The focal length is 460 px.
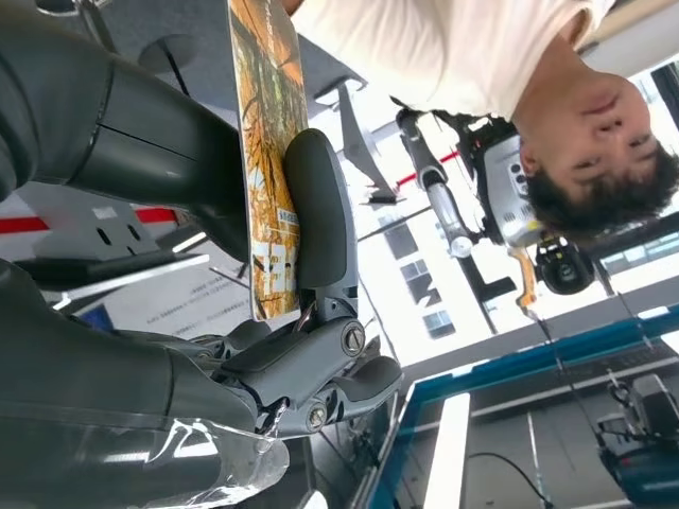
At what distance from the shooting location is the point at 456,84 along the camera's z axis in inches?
26.67

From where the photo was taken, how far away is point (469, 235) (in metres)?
1.85

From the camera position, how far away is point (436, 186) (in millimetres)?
1782

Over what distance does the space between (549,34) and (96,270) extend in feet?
3.22

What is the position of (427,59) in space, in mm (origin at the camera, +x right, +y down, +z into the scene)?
(119, -268, 641)

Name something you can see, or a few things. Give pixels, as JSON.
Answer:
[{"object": "card", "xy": [266, 159]}]

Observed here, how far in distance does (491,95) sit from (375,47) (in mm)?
205

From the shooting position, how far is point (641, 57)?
2346 mm

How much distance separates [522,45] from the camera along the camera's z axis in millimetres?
671

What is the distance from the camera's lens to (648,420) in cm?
163.1

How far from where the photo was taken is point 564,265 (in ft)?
5.87

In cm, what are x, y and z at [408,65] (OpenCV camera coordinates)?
(9.5, -26.3, 64.5)

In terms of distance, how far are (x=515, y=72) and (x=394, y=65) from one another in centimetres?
18.5

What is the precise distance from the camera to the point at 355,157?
330.6 centimetres
